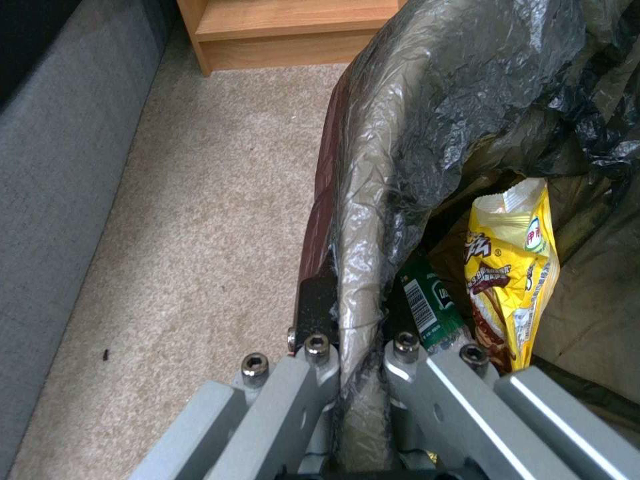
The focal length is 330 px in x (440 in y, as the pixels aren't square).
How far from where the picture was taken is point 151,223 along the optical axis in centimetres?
51.8

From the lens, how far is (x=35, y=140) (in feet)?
1.333

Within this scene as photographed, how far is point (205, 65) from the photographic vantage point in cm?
65.3

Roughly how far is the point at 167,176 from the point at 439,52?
53.3 centimetres

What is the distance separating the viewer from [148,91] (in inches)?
25.81

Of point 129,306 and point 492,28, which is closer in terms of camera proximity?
point 492,28

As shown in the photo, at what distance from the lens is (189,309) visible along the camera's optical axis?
0.446m

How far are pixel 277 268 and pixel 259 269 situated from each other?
0.086ft

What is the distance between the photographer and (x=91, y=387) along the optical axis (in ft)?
1.363

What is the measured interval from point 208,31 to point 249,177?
25.3 cm

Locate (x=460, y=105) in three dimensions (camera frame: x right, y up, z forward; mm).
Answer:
(59, 43, 135)

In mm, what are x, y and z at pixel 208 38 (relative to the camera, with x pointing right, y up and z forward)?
(-212, 294, 620)

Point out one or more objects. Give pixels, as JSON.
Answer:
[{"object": "liner", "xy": [401, 134]}]

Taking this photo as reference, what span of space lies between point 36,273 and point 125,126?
25.3 centimetres

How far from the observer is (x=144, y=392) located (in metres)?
0.405

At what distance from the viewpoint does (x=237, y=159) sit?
1.826ft

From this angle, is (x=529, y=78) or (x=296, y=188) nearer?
(x=529, y=78)

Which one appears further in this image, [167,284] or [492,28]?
[167,284]
